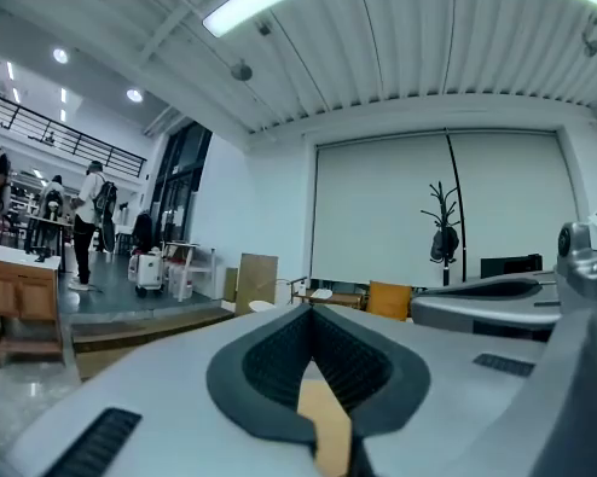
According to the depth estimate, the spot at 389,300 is 1.6 m from the camera.
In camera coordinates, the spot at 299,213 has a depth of 2.2 m.
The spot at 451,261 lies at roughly 1.3 m from the camera.
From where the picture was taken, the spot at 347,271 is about 2.1 m away.
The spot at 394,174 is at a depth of 1.9 m.
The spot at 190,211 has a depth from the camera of 3.9 m.
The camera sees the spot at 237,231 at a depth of 2.7 m.
